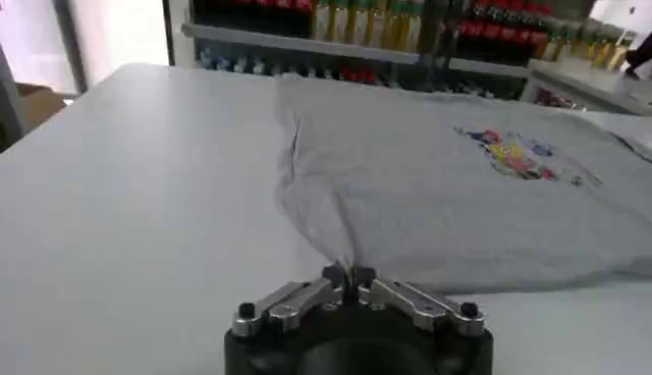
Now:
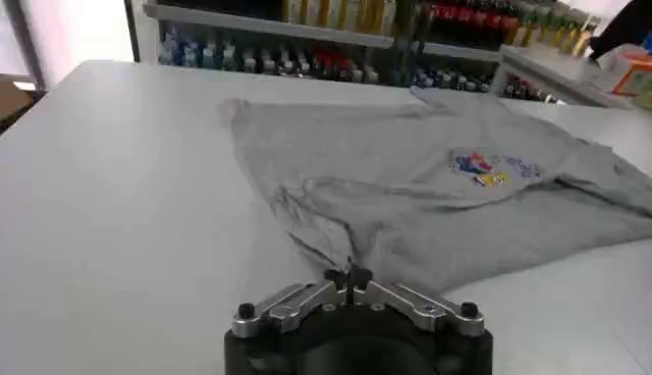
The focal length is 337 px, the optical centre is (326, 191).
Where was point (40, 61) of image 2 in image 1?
[87, 78]
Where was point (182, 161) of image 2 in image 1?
[210, 148]
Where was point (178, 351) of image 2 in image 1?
[197, 310]
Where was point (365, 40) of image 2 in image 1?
[391, 56]
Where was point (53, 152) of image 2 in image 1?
[92, 136]
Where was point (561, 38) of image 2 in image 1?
[594, 53]
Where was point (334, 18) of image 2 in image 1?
[360, 36]
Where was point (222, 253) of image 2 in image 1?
[244, 227]
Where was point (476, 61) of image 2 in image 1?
[503, 77]
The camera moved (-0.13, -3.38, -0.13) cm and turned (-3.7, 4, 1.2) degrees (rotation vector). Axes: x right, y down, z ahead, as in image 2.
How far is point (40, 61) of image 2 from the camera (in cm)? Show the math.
In image 1: (87, 78)
Lens distortion: small
With the camera's turn undone = (87, 78) rotated by (3.7, -4, -1.2) degrees = (40, 52)
Shift in y = 52 − 61 = -9 px, too small to triangulate
Estimated depth ≈ 161.8 cm
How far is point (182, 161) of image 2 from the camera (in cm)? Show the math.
In image 1: (210, 148)
Lens distortion: small
With the camera's turn undone = (210, 148) rotated by (3.7, -4, -1.2) degrees = (180, 127)
Shift in y = 127 − 161 = -34 px
Pixels from centre = 127 − 191 = -64 px
Depth = (focal length × move down − pixels from centre × move ahead) ÷ shift = (337 × (-3.38) − (-64) × (-0.13)) ÷ (-34) = (-1139.06 − 8.32) ÷ (-34) = -1147.38 ÷ (-34) = 33.7 cm
